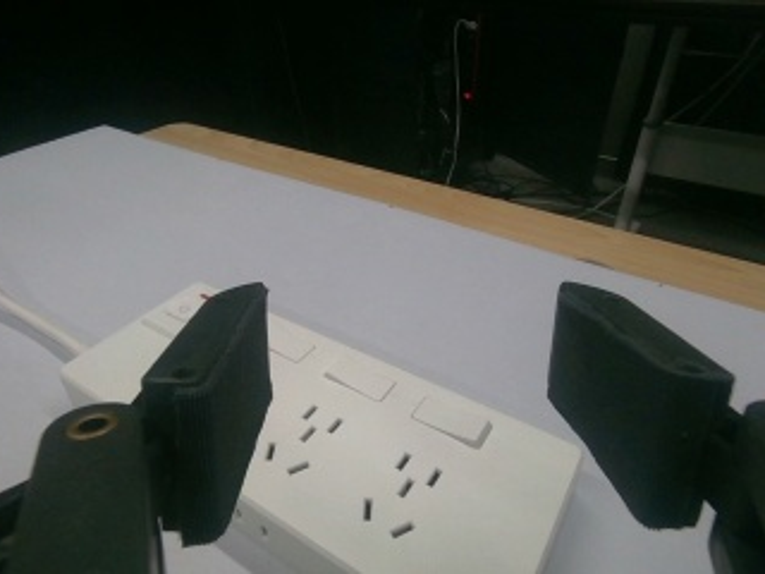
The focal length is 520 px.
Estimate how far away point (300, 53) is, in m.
1.58
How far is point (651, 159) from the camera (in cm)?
149.9
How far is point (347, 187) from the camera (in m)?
0.50
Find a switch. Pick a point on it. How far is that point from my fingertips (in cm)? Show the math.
Where the fingertips would meet: at (396, 317), depth ≈ 11.2 cm
Switch: at (460, 424), depth ≈ 20.3 cm
Ahead = object depth - fingertip depth = 20.3 - 11.2 = 9.1 cm
Right of the fingertips ≈ 3.2 cm
Down from the fingertips ≈ 4.7 cm
Total distance = √(ahead² + right² + down²) = √(9.1² + 3.2² + 4.7²) = 10.7 cm
